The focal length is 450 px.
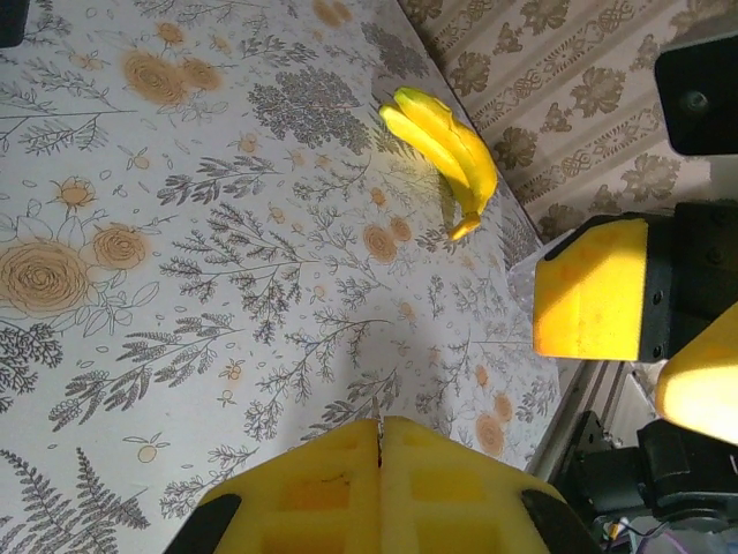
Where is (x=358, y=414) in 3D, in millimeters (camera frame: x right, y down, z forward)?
(-11, 98, 321)

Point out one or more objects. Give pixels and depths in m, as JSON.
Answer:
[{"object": "bananas", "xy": [444, 144], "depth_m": 0.509}]

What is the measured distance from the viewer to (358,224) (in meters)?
0.408

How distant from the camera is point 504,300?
52.7 centimetres

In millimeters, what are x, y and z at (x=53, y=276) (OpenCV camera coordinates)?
(-165, -1, 230)

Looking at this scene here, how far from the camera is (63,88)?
27.5 centimetres

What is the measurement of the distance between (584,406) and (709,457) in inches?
7.07

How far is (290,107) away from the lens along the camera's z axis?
0.413 metres

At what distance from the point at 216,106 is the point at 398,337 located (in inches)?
9.34

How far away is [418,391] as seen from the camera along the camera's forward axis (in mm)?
371

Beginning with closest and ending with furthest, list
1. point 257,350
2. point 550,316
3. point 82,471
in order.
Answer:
point 550,316 → point 82,471 → point 257,350

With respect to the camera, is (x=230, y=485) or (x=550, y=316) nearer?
(x=230, y=485)

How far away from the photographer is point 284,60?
0.437 m

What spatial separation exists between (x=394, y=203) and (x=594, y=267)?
31.4 cm

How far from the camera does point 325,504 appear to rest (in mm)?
70

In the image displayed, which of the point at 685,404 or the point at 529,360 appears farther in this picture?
the point at 529,360

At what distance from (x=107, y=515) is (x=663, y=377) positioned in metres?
0.231

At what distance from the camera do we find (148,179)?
287 millimetres
